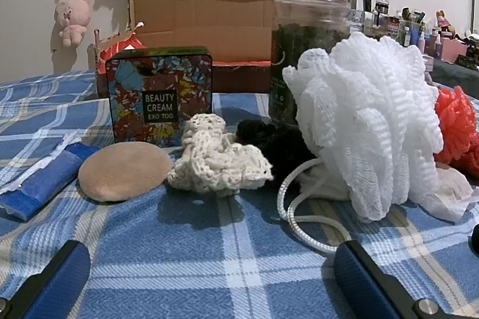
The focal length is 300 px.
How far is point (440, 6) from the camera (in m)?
1.23
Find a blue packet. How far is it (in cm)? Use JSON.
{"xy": [43, 182], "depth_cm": 14.1}
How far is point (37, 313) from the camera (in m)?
0.07
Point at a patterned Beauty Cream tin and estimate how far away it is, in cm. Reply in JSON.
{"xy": [158, 95], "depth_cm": 18.5}
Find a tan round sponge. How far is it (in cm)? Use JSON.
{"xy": [124, 170], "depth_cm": 15.7}
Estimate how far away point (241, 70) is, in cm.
27.4
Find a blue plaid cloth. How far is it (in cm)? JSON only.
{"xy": [211, 288], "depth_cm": 9.9}
